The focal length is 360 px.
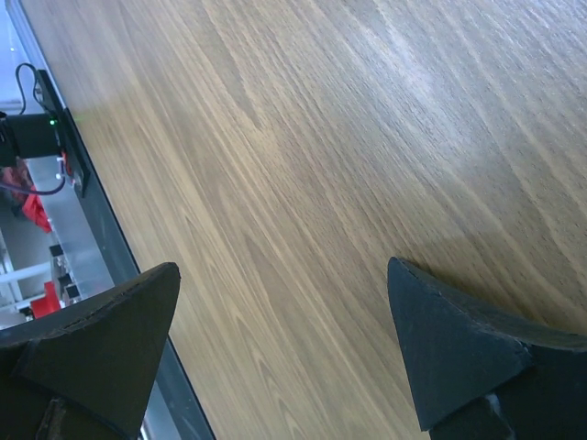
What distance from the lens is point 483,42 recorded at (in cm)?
10.5

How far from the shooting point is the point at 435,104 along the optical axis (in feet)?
0.397

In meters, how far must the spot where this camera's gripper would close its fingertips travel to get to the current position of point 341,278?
0.041

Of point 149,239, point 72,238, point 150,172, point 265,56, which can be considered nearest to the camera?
point 265,56

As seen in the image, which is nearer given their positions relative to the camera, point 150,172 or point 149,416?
point 150,172

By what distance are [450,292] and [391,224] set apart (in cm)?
4.9

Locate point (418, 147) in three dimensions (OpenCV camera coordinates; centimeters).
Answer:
(4.4, -2.7, 12.9)

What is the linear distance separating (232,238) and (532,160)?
0.183 meters

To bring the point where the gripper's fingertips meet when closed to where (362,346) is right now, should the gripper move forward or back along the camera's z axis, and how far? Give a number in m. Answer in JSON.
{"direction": "forward", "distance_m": 0.030}

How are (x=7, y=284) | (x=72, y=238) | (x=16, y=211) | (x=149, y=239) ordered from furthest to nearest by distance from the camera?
1. (x=16, y=211)
2. (x=7, y=284)
3. (x=72, y=238)
4. (x=149, y=239)

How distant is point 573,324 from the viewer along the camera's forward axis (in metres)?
0.108

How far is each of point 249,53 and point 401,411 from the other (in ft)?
0.629

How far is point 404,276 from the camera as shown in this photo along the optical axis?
12.8 cm

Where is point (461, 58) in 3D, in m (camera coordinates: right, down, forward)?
(0.051, -0.051, 0.111)

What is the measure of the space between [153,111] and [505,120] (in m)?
0.259

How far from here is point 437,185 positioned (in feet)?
0.420

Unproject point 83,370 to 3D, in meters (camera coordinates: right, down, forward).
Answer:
(-0.049, 0.034, 0.082)

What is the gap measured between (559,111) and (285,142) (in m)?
0.115

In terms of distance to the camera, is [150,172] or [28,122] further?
[28,122]

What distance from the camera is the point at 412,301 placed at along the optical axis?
0.393 feet

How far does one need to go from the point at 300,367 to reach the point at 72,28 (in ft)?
1.379

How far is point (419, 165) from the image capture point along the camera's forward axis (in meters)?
0.131

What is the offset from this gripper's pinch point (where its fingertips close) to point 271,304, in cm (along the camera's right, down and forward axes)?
(-1.0, 3.3, 8.4)

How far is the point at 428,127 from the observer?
0.125m

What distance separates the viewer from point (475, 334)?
77 millimetres

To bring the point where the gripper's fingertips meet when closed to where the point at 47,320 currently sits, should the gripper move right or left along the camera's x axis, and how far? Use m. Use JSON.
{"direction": "left", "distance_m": 0.055}

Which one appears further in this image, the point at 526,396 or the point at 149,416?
the point at 149,416
